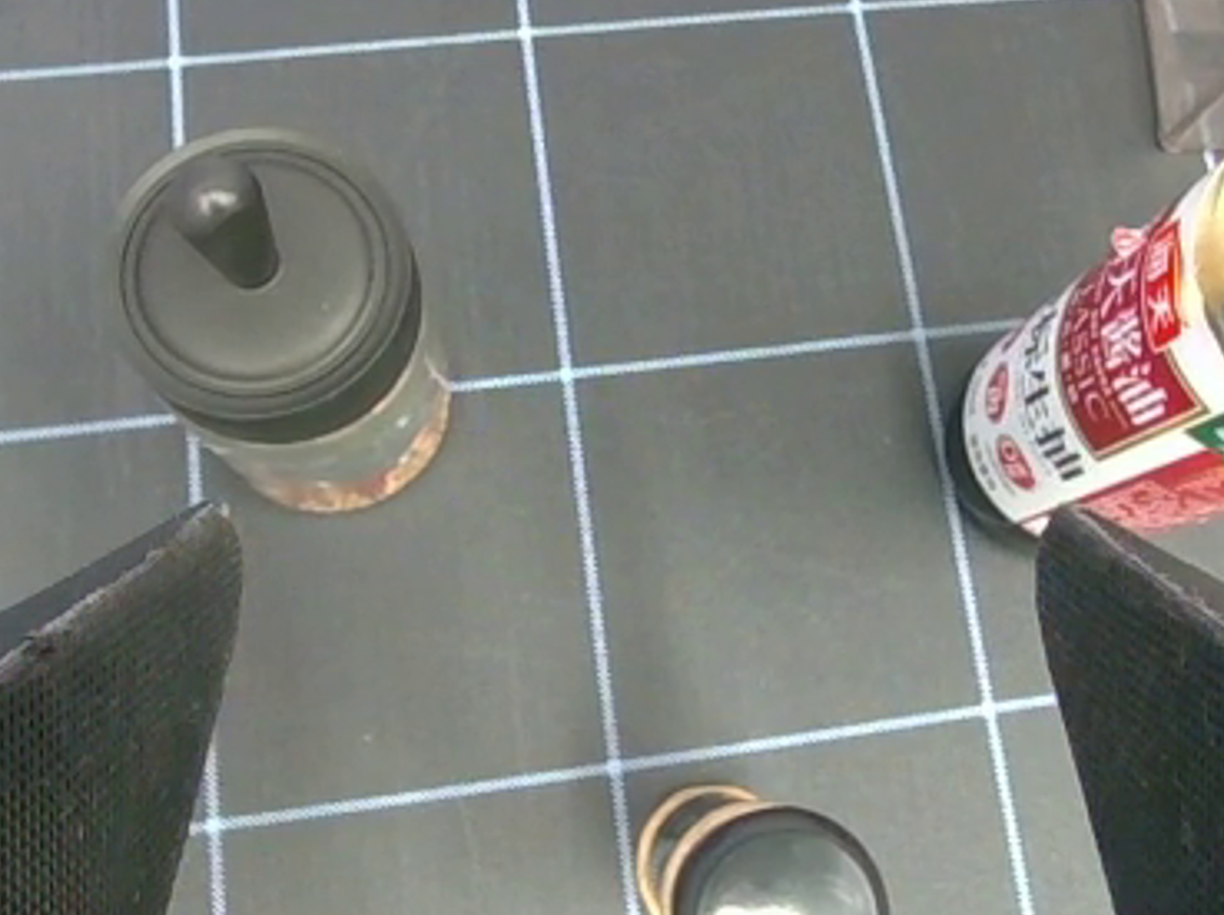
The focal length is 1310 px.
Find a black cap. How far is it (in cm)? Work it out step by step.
Position in the image: (270, 276)
Edge pixels: (268, 130), (268, 439)
Size in pixels = 439 − 130 = 309 px
Real size ≈ 6.2 cm
Depth = focal length × real size / size in pixels = 1310 × 6.2 / 309 = 26.3 cm
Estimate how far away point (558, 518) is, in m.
0.36
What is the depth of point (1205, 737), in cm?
10.5
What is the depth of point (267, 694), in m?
0.34
